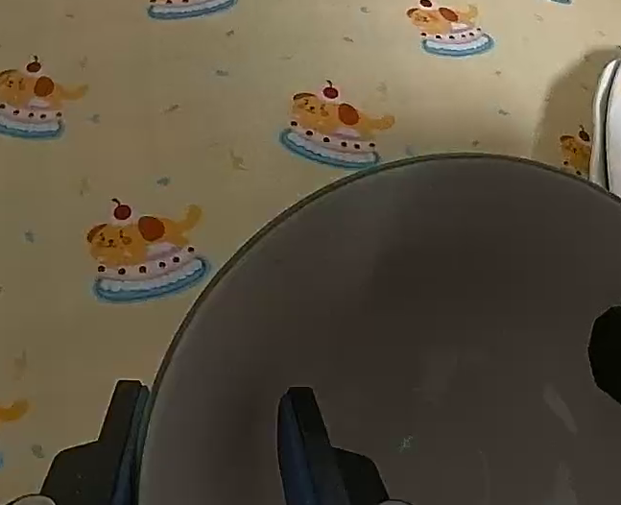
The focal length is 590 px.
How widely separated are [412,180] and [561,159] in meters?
0.143

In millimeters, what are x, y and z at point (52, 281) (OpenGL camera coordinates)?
(-82, -10, -176)

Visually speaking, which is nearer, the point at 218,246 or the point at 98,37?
the point at 218,246

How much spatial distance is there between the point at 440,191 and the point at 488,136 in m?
0.119

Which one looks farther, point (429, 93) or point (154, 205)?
point (429, 93)

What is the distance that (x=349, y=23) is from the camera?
0.236 metres

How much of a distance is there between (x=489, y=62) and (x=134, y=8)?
6.02 inches

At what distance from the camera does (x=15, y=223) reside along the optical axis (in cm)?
18.0

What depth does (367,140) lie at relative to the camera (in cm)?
21.6

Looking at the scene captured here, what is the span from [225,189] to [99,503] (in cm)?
13.4

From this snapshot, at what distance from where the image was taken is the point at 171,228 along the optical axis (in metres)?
0.190

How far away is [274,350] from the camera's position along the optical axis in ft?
0.379

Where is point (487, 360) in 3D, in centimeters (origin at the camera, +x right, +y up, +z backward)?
(4.3, -2.5, -13.5)

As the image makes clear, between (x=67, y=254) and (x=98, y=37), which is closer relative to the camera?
(x=67, y=254)

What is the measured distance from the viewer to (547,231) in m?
0.123

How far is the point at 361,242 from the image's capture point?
12.0 cm

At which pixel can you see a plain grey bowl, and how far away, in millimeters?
(446, 364), 135 millimeters

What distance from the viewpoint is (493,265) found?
0.128m
